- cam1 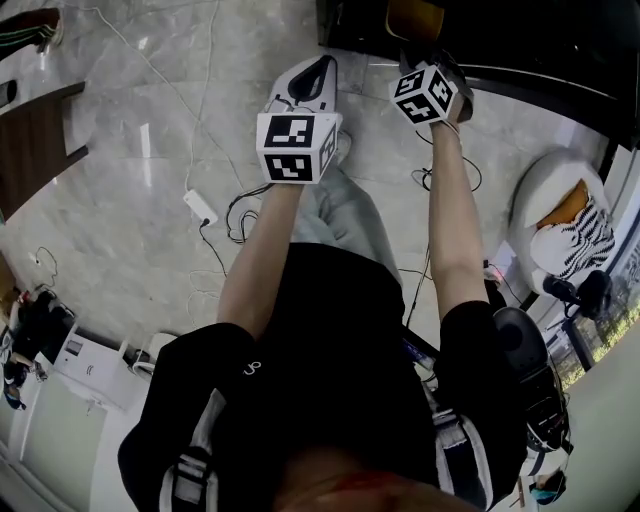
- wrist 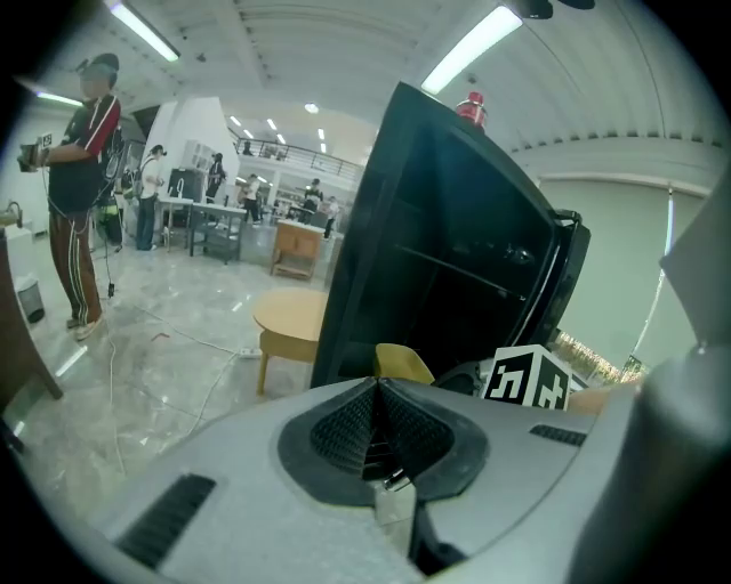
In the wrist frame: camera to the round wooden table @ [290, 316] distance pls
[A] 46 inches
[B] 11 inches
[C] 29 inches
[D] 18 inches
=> [C] 29 inches
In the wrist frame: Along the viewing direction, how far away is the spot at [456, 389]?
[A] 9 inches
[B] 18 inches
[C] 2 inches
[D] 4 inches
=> [A] 9 inches
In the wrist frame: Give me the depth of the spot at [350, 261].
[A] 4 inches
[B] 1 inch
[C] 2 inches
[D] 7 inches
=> [D] 7 inches
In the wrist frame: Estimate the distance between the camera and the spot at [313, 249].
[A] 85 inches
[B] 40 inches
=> [A] 85 inches
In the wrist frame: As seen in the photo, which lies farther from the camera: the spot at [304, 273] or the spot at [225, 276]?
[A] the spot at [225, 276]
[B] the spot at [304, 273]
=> [B] the spot at [304, 273]
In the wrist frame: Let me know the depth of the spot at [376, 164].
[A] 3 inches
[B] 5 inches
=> [B] 5 inches
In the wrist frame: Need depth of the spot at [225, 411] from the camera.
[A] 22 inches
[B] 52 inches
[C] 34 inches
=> [A] 22 inches
